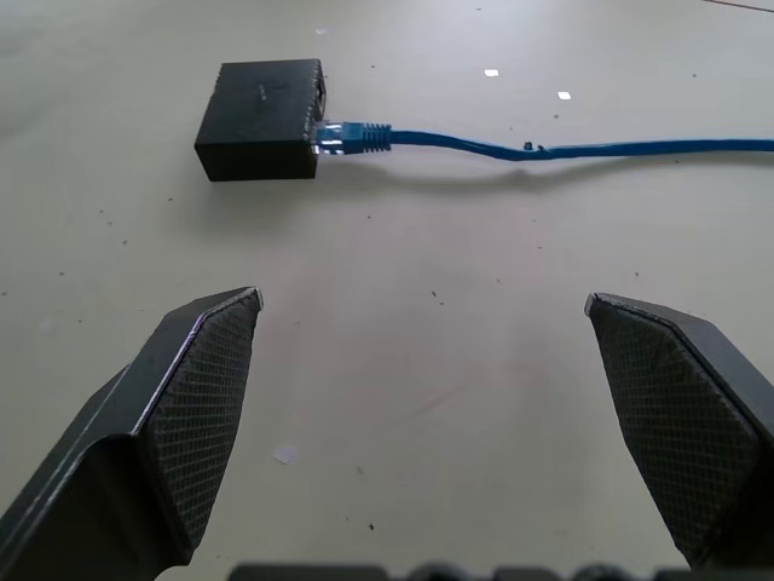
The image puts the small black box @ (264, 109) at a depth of 7.6 inches.
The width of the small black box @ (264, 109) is 1.9 inches.
